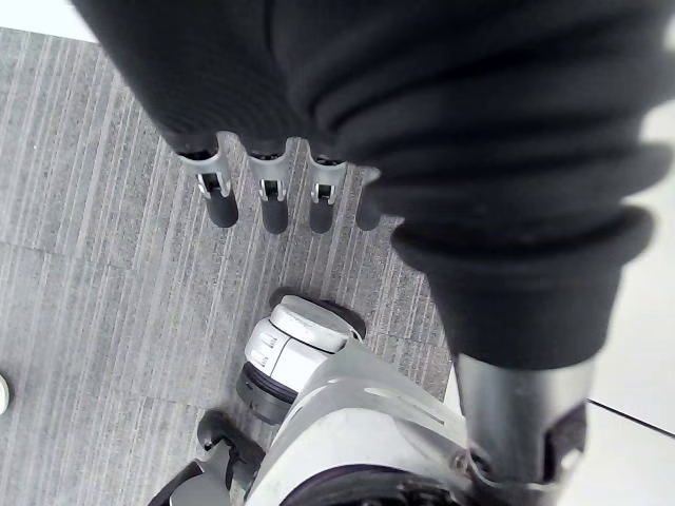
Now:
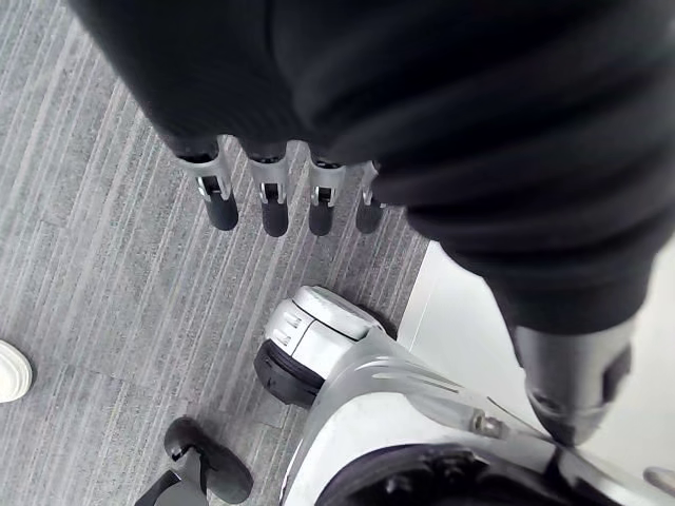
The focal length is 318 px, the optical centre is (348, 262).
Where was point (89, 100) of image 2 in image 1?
[139, 147]
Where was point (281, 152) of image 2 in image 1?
on the gripper
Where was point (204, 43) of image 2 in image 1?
on the gripper
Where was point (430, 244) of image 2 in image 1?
hidden
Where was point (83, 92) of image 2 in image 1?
[133, 140]
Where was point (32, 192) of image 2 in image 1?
[97, 239]
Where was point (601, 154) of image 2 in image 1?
on the gripper
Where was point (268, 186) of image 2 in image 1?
on the gripper
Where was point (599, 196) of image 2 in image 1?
on the gripper
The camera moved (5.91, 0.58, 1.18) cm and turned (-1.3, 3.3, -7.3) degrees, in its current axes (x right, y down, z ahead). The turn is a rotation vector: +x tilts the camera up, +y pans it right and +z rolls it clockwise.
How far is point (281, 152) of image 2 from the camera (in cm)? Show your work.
Match in image 1: it moves with the camera, so can't triangulate
Estimated depth ~ 13.9 cm
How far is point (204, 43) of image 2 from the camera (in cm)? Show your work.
Match in image 1: it moves with the camera, so can't triangulate
Estimated depth ~ 5.4 cm
